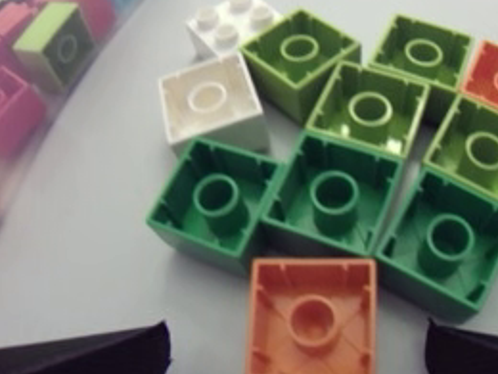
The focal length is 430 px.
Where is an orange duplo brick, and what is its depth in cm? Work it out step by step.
Pixel: (311, 294)
Edge pixels: (249, 319), (373, 322)
Span in the image = sqrt((373 - 249)^2 + (322 - 319)^2) = 124 px
True span: about 3.1 cm
Distance from the camera = focal length * true span / span in the image = 430 * 3.1 / 124 = 10.8 cm
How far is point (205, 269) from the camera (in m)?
0.137
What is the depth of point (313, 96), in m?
0.142
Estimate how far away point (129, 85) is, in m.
0.176
